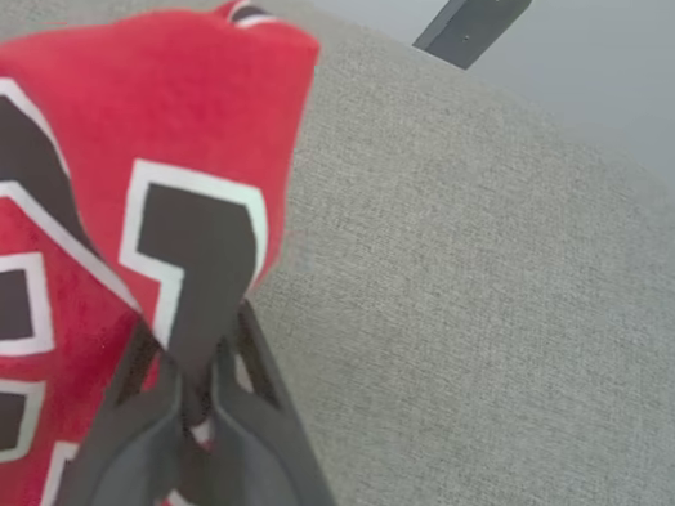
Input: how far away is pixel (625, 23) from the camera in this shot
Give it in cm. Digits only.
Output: 61.3
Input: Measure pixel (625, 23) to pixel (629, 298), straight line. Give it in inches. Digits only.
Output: 15.5
